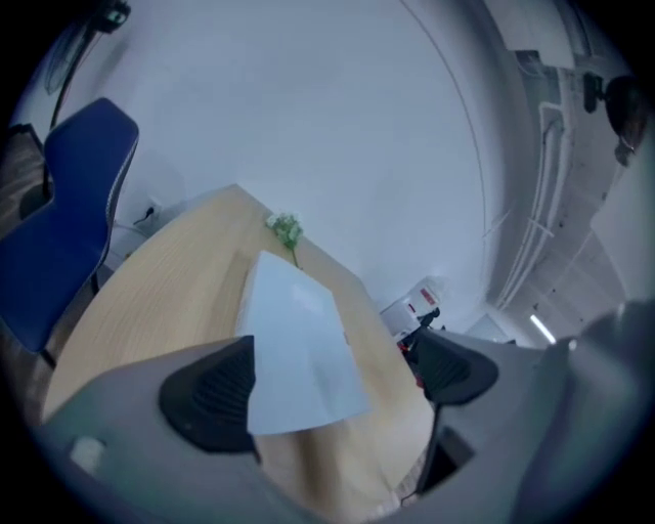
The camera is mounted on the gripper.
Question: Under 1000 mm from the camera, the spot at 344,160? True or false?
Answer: True

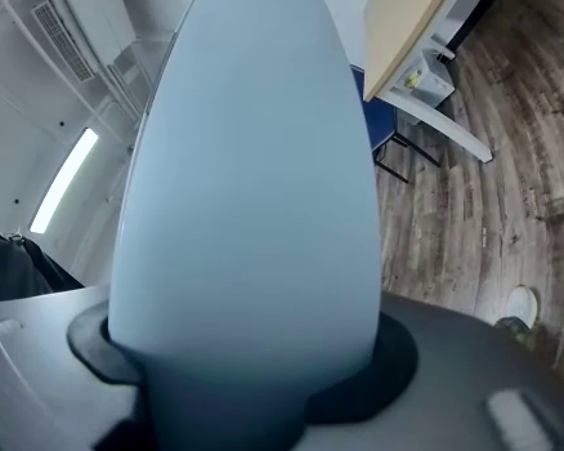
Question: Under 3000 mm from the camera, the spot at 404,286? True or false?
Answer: True

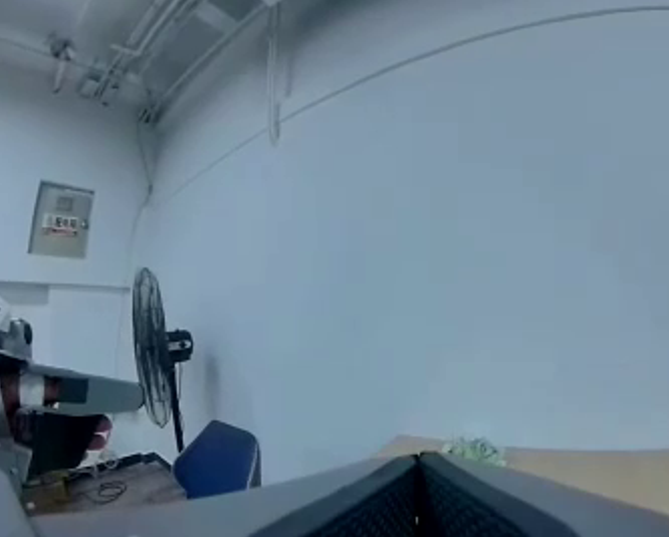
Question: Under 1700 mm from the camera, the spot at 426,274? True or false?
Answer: True

